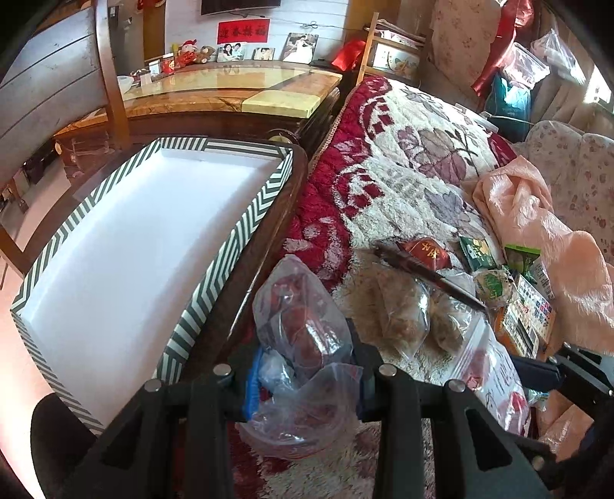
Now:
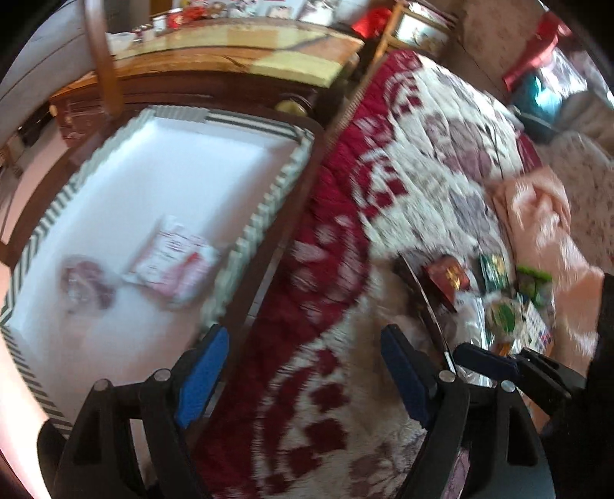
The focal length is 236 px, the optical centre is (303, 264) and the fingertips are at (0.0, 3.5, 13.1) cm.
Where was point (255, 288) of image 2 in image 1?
[251, 275]
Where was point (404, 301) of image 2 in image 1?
[386, 276]
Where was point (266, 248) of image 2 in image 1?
[257, 241]
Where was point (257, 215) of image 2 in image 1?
[247, 215]
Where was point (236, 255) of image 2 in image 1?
[228, 246]
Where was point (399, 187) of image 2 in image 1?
[375, 191]
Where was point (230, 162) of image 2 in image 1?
[226, 182]
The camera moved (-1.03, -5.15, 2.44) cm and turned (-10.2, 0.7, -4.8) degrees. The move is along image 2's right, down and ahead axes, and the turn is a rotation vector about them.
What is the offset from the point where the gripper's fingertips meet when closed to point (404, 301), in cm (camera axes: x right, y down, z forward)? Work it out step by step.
Match in image 1: (386, 276)
Lens distortion: small
Without the rotation = (386, 276) rotated by (10.2, -0.7, 4.8) degrees = (384, 241)
Parallax in y = 241 - 301 = -60 px
Pixels from centre = 241 - 264 = -23 px
Depth = (focal length * move down - pixels from centre * move ahead) / parallax = (236 * (-5.15) - (-23) * 2.44) / (-60) = (-1215.4 - (-56.12)) / (-60) = -1159.28 / (-60) = 19.3 cm
Right of the camera ~ 8.9 cm
Down from the camera ~ 3.3 cm
From the fingertips = (right, down, depth) - fingertips = (8.9, 3.3, 19.3) - (0.0, 3.5, 13.1) = (8.9, -0.2, 6.2) cm
Is that point where the fingertips would close? no
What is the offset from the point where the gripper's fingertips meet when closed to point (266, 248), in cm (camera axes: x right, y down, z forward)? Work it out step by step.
Match in image 1: (257, 241)
Lens distortion: small
Without the rotation = (257, 241) rotated by (10.2, -0.7, 4.8) degrees = (256, 193)
Parallax in y = 193 - 248 = -55 px
Pixels from centre = 193 - 264 = -71 px
Depth = (focal length * move down - pixels from centre * move ahead) / parallax = (236 * (-5.15) - (-71) * 2.44) / (-55) = (-1215.4 - (-173.24)) / (-55) = -1042.16 / (-55) = 18.9 cm
Right of the camera = (x - centre x) * depth / focal length = (266 - 303) * 18.9 / 236 = -3.0 cm
Down from the camera = (y - centre y) * depth / focal length = (248 - 264) * 18.9 / 236 = -1.3 cm
From the fingertips = (right, down, depth) - fingertips = (-3.0, -1.3, 18.9) - (0.0, 3.5, 13.1) = (-3.0, -4.8, 5.8) cm
Is that point where the fingertips would close? no
